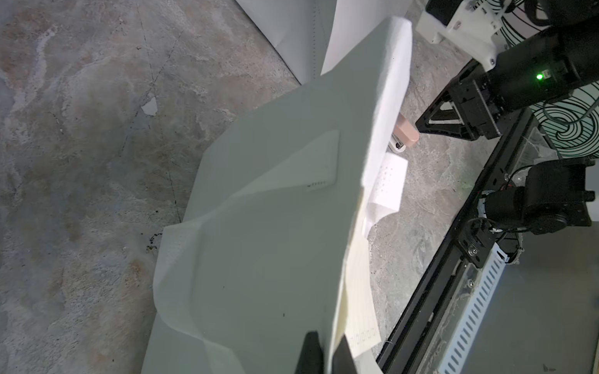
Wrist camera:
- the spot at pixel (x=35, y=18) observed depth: 289 millimetres.
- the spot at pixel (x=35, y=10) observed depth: 291 millimetres.
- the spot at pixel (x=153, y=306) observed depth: 268 millimetres.
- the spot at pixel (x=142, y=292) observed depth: 268 millimetres.
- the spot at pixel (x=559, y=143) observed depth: 575 millimetres.
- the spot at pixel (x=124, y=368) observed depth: 252 millimetres.
